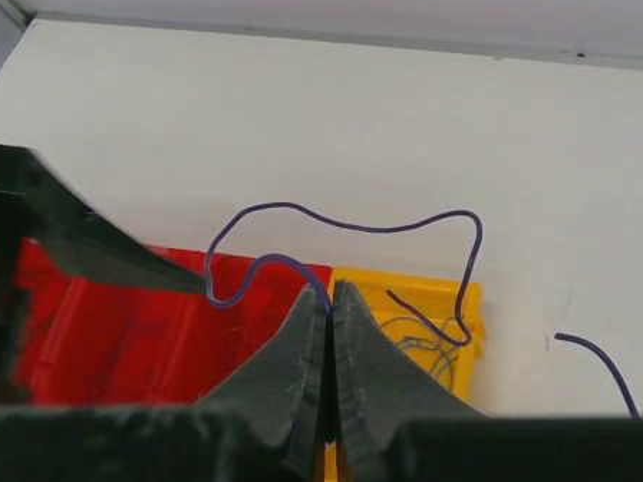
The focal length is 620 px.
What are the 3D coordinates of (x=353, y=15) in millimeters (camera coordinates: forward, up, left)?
(699, 261, -35)

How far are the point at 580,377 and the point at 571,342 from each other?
30 millimetres

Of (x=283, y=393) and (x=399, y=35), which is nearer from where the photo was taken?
(x=283, y=393)

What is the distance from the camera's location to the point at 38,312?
0.67 metres

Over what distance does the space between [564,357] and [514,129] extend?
232 mm

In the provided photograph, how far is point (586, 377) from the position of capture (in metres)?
0.49

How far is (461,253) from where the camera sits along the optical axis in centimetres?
56.5

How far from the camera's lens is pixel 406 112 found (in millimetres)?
652

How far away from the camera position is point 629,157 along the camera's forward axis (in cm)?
55.8

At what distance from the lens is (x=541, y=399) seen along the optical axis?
492 millimetres

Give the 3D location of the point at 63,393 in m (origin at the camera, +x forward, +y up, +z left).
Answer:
(0.559, -0.136, 0.232)

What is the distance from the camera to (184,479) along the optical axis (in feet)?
0.10

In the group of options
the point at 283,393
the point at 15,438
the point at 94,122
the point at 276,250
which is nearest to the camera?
the point at 15,438

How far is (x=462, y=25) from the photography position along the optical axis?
65.4cm

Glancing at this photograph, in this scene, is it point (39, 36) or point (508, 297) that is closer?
point (508, 297)

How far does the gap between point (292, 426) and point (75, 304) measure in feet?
1.80

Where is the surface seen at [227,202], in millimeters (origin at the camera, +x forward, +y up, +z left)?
(669, 42, 104)

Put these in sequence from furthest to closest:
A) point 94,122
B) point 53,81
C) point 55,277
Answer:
point 53,81 > point 94,122 > point 55,277

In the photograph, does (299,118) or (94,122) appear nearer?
(299,118)

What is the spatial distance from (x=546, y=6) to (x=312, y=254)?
336mm

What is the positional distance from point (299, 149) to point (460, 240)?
20.8 cm

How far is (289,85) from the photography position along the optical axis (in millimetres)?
716

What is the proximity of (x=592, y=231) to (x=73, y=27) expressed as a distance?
75.5 cm
